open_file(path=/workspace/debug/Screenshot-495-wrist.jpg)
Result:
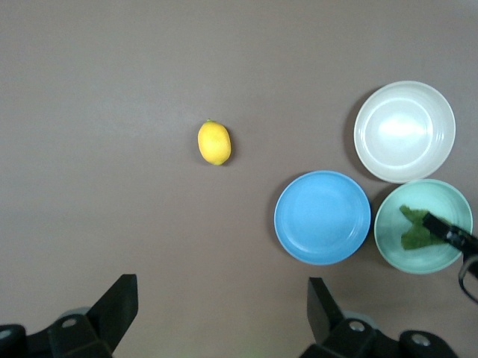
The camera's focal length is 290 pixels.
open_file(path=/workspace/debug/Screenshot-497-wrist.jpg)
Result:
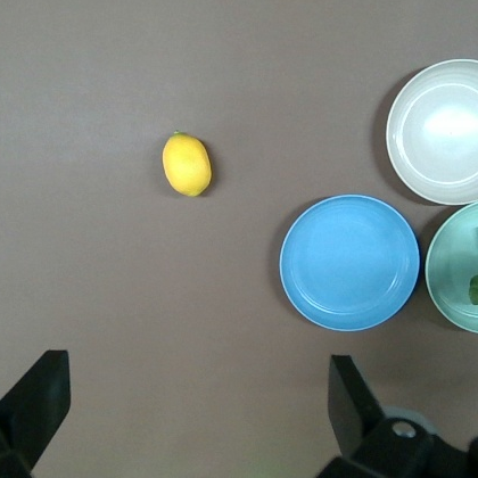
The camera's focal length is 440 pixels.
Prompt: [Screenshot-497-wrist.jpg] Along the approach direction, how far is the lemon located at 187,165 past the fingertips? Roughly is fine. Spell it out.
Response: forty-two centimetres

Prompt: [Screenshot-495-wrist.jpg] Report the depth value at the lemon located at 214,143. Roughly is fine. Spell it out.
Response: fifty-five centimetres

